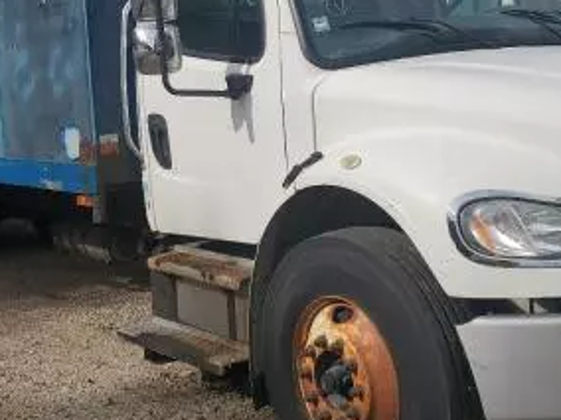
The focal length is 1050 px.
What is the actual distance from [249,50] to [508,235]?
4.93 feet

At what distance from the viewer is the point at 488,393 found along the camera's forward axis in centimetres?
326

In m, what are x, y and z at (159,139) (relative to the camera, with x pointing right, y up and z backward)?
(-0.56, 0.33, -4.87)

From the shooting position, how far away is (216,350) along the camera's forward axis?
14.8ft

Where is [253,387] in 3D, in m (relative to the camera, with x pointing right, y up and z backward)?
(-0.10, -0.70, -4.21)

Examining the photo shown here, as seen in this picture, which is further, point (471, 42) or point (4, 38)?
point (4, 38)

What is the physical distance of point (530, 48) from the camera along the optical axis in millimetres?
4201

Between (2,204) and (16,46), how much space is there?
194 cm

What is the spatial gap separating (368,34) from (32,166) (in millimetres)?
2735

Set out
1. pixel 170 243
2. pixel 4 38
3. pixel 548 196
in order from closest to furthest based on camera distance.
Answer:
pixel 548 196, pixel 170 243, pixel 4 38

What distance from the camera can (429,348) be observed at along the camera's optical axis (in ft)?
11.0

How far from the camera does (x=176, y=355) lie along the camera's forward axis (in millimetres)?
4649

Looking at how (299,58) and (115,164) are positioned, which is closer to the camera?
(299,58)

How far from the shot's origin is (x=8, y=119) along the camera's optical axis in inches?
248

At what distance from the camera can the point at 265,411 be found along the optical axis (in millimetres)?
4959

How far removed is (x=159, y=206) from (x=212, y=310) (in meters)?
0.65

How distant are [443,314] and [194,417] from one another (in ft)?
6.44

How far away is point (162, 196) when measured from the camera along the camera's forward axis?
16.1ft

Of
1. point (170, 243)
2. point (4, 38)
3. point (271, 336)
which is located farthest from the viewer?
point (4, 38)

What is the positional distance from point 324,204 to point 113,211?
1840 mm

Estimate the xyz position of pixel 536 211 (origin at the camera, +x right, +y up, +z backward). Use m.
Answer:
(0.79, -0.01, -3.24)

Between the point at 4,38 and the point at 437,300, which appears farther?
the point at 4,38

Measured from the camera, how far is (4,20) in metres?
6.18
